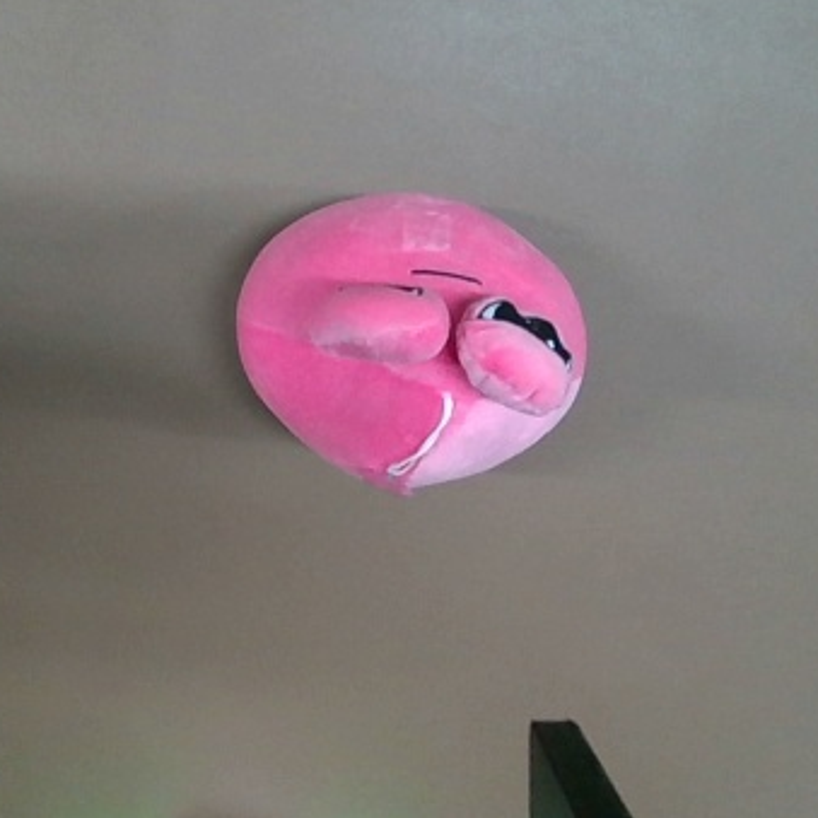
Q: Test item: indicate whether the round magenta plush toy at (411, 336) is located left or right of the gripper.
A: Right.
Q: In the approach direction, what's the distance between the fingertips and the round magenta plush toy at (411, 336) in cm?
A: 23.0 cm.
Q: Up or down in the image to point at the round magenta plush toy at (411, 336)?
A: Up.
